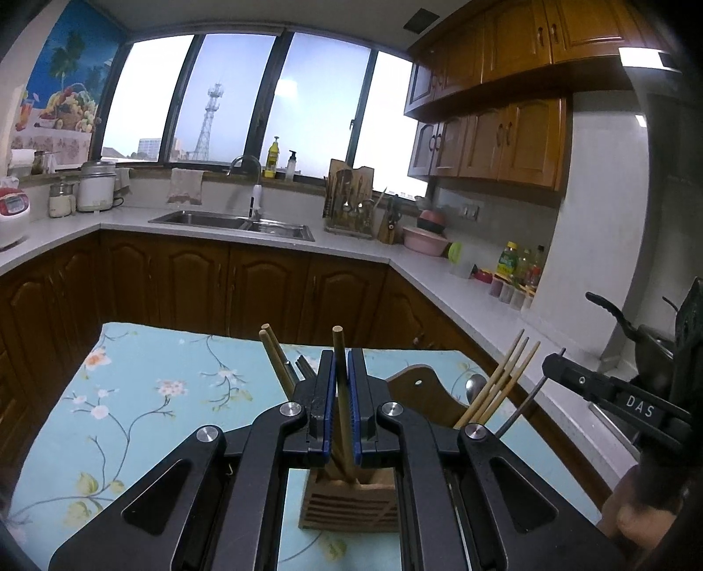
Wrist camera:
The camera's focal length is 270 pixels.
Operator: How far is the spot at (520, 225) from me, looking through this camera?
A: 1.067 meters
B: 0.498 meters
Robot: A
Operator: If you measured from the camera, would the spot at (381, 369) or the spot at (273, 191) be closer?
A: the spot at (273, 191)
B: the spot at (381, 369)
Robot: B
Operator: what's the real distance the spot at (112, 217) to the spot at (558, 370)
A: 1.651 meters
B: 0.908 meters
Robot: A
Operator: So how far is the spot at (381, 369) from the spot at (413, 509)?
A: 1.232 meters
B: 0.753 meters
C: 2.015 meters
D: 0.460 meters
Robot: D
Operator: How far is the spot at (392, 325) from me, looking through this camera?
A: 1.122 meters
B: 0.547 meters
Robot: A
